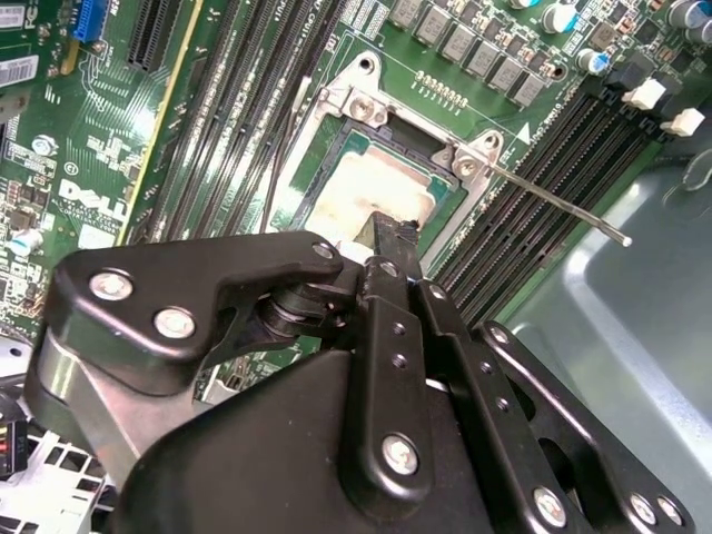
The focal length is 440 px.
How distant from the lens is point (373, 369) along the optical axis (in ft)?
0.26

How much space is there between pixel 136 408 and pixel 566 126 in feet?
0.54

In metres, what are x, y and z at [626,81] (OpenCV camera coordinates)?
(0.088, -0.059, 0.141)

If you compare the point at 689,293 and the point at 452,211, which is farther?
the point at 452,211

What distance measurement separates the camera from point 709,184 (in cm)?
15.7

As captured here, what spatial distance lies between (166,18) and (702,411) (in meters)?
0.20

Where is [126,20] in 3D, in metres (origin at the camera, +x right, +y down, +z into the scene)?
(-0.076, -0.081, 0.145)

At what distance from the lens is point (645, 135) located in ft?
0.54

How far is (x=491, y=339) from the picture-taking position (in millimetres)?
118

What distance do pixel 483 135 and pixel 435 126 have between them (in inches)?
0.79

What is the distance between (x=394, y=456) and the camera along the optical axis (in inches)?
2.46

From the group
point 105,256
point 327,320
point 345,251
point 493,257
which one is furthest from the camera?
point 493,257

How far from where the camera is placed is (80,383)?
0.07 m

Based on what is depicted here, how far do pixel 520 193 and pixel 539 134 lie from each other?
2.3 cm

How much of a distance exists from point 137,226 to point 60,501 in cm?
16.7

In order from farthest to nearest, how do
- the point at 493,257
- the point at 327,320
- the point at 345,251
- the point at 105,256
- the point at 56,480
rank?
1. the point at 56,480
2. the point at 493,257
3. the point at 345,251
4. the point at 327,320
5. the point at 105,256

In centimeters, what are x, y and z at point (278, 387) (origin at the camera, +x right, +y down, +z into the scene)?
(-1.3, 2.0, 7.3)

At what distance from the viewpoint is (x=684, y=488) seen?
0.12 m

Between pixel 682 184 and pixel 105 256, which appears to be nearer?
pixel 105 256

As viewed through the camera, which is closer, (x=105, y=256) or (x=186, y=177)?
(x=105, y=256)

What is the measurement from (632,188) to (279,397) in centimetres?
17.9

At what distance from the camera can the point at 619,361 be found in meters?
0.16

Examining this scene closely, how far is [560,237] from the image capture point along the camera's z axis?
188 mm
